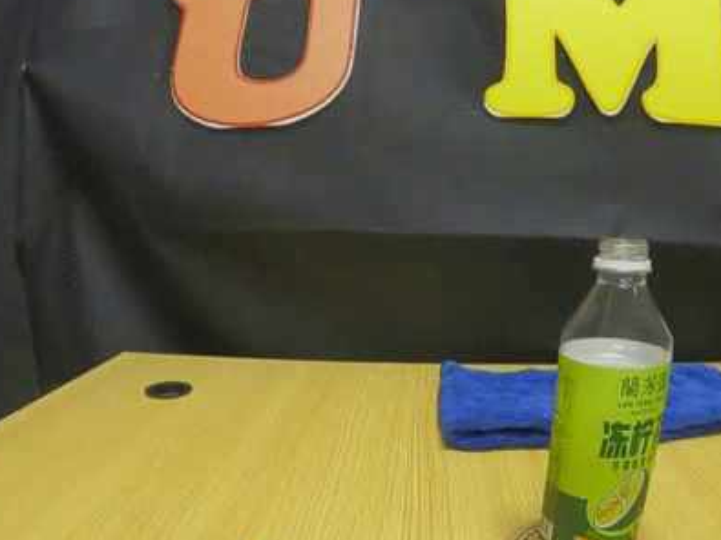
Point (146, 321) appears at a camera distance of 78.5 cm.
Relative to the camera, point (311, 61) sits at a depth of 69.2 cm.
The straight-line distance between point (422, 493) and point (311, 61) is 58.4 cm.
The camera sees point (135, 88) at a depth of 72.7 cm.
